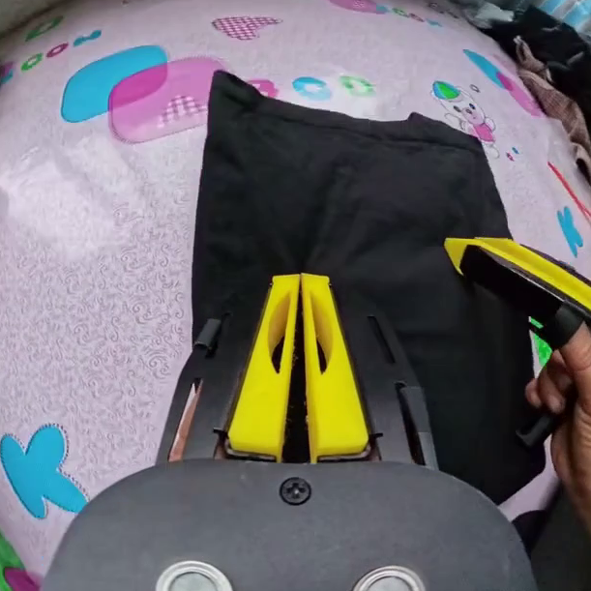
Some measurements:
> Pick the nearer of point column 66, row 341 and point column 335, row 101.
point column 66, row 341
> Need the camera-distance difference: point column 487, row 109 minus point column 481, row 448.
13 cm
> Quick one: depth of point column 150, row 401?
16 cm
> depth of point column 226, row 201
18 cm
